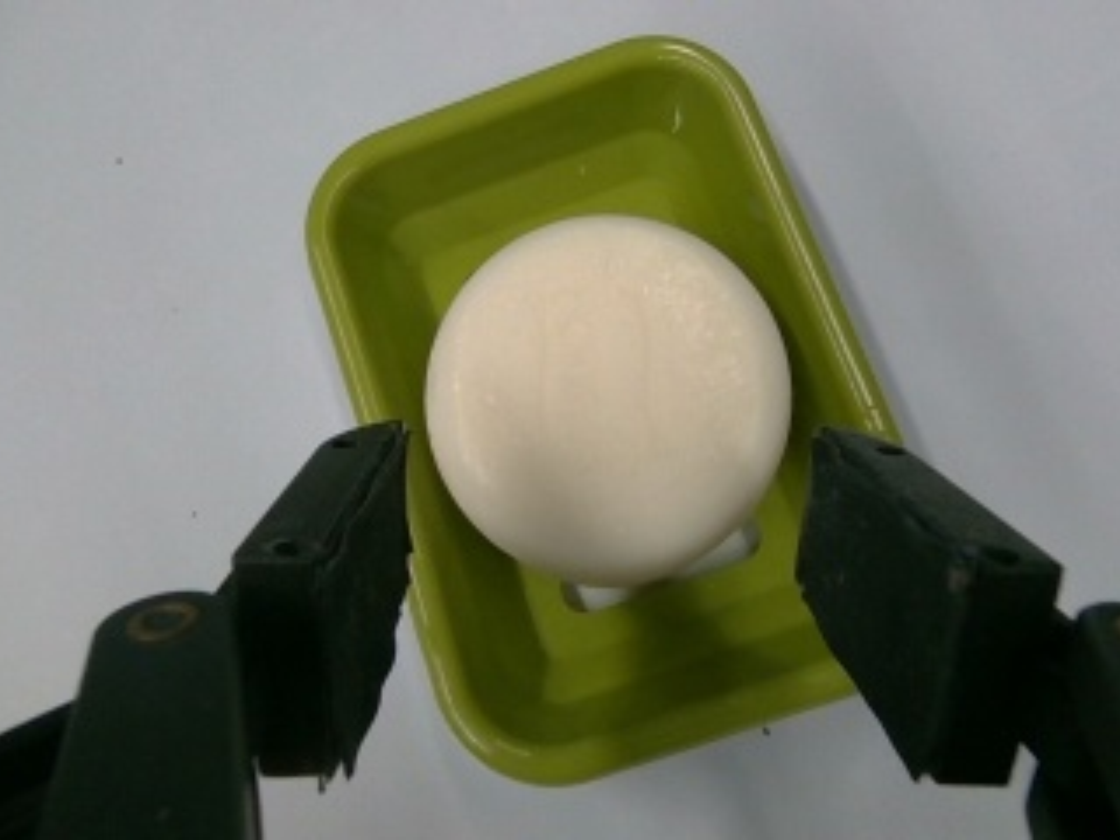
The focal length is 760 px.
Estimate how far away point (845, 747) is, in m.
0.158
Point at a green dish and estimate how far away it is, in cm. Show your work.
Pixel: (579, 691)
Edges: (516, 82), (720, 737)
Apparent size = sqrt((720 - 516)**2 + (737 - 82)**2) = 686 px
Real size ~ 12.8 cm
Distance = focal length * real size / apparent size = 760 * 12.8 / 686 = 14.2 cm
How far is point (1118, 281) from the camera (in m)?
0.166
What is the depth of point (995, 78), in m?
0.177
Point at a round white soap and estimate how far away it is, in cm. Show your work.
Pixel: (607, 393)
Edges: (609, 218), (609, 586)
Apparent size = 586 - 218 = 368 px
Real size ~ 6.3 cm
Distance = focal length * real size / apparent size = 760 * 6.3 / 368 = 13.0 cm
